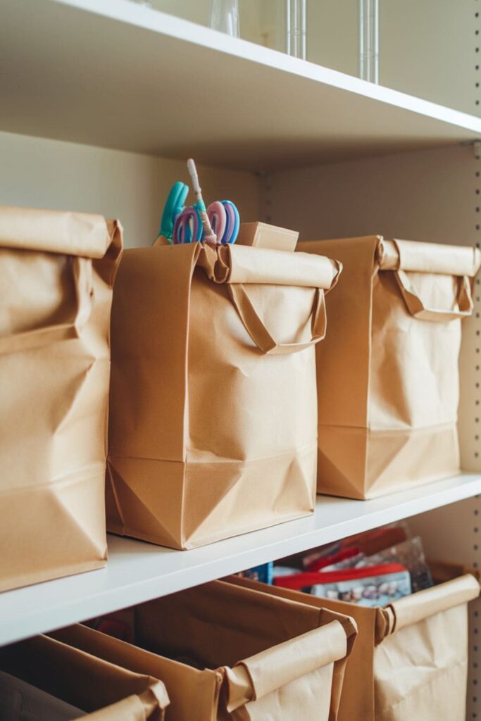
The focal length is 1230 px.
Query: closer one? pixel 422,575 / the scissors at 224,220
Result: the scissors at 224,220
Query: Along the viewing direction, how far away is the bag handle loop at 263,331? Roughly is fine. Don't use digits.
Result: one hundred twenty-one centimetres
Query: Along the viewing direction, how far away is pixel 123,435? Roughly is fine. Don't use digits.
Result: one hundred twenty-one centimetres
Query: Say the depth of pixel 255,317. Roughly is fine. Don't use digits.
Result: one hundred twenty-one centimetres
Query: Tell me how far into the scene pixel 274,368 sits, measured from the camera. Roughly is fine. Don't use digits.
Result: one hundred twenty-six centimetres
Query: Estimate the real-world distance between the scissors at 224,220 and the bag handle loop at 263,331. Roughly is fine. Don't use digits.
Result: fifteen centimetres
